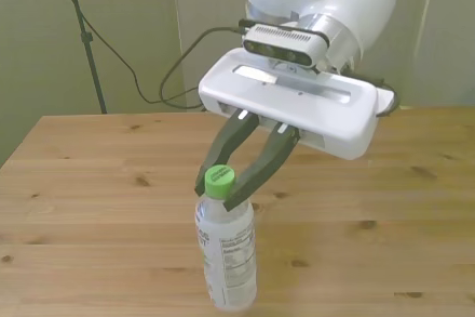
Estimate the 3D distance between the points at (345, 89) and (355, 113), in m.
0.033
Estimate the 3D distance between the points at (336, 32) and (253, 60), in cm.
9.6
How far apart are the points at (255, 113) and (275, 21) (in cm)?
14.0
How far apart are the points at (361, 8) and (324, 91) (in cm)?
11.3
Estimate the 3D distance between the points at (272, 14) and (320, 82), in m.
0.125
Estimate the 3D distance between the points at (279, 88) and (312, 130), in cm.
6.9
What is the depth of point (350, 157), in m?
0.399
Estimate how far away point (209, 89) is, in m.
0.479
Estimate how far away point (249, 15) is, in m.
0.542
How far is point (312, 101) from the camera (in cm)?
42.2
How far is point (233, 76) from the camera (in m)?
0.481
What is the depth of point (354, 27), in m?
0.459
